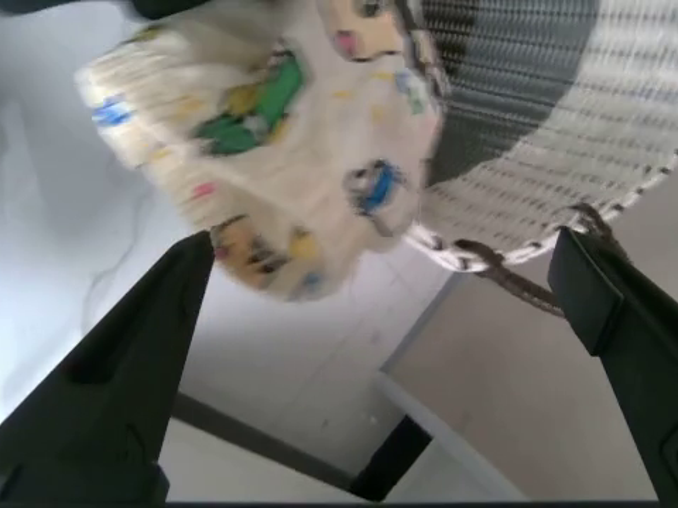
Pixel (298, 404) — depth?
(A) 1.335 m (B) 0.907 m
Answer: B
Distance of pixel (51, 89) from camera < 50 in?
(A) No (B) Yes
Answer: B
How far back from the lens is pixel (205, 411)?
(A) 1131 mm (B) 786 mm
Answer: B
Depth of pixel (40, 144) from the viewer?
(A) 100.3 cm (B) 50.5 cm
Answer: B
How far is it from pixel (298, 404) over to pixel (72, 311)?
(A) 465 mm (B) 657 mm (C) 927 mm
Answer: A
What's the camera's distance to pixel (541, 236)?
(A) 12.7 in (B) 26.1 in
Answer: A
